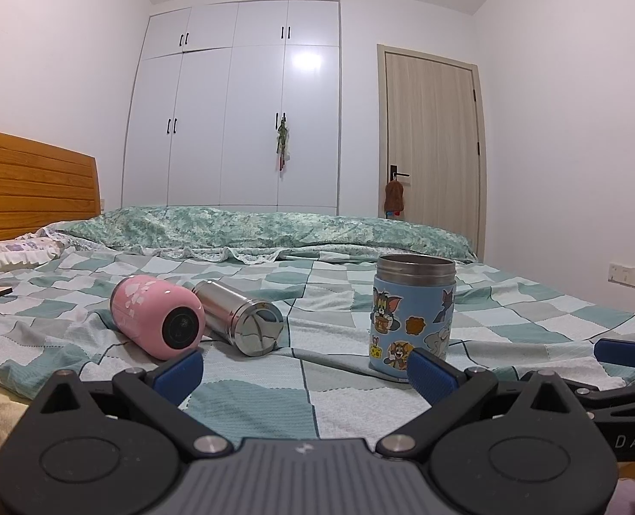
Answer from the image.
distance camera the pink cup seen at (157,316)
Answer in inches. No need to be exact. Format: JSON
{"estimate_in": 11}
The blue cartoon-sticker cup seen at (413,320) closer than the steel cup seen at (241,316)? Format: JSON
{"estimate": true}
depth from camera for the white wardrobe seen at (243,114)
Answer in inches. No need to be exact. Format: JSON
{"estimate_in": 84}
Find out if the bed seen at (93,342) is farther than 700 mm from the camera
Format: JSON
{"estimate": false}
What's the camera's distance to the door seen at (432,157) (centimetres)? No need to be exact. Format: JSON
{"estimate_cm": 224}
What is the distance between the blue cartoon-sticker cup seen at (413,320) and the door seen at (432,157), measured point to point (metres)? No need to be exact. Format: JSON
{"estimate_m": 2.28}
